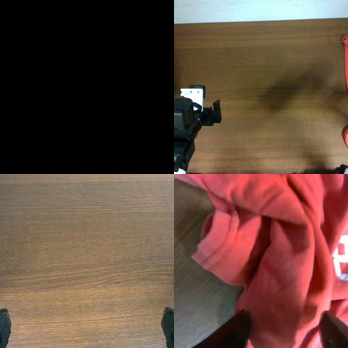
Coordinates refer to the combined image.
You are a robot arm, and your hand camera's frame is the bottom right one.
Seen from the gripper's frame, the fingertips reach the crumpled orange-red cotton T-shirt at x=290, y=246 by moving 0.2 inches right, 1.3 inches up and 1.3 inches forward.
